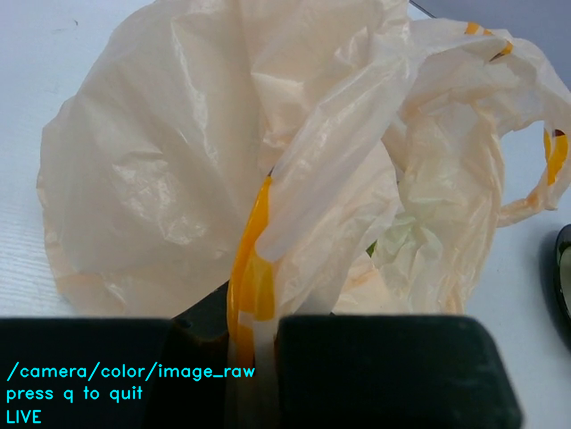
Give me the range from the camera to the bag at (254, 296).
8.0 cm
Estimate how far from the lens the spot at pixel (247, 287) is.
8.0 cm
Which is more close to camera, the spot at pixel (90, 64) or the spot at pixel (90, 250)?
The spot at pixel (90, 250)
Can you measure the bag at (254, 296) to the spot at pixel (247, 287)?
0.3 cm
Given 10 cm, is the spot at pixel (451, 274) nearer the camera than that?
No
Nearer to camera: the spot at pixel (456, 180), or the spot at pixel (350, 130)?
The spot at pixel (350, 130)
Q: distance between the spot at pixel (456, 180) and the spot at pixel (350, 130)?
25.4 cm
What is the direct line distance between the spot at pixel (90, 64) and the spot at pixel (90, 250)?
16.5 cm
